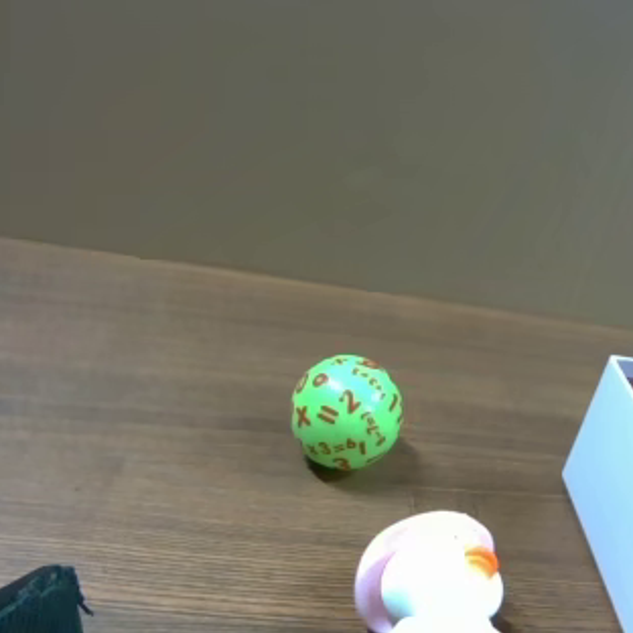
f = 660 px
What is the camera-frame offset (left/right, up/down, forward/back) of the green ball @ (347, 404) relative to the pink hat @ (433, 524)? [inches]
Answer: Left by 1.7 inches, up by 2.0 inches and forward by 2.3 inches
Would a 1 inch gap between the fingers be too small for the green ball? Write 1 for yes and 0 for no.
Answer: 1
